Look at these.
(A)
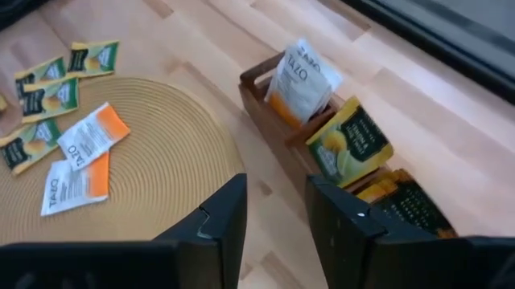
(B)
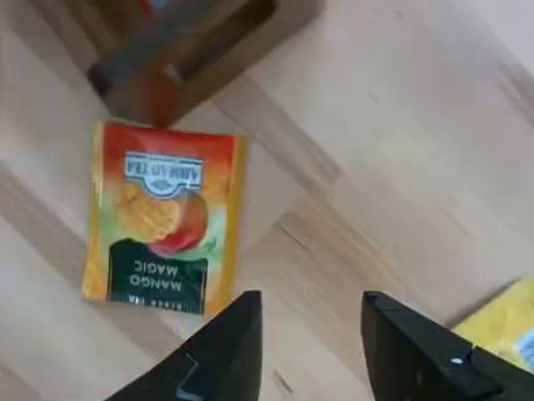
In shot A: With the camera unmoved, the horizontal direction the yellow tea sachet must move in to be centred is left.
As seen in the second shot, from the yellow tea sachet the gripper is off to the right.
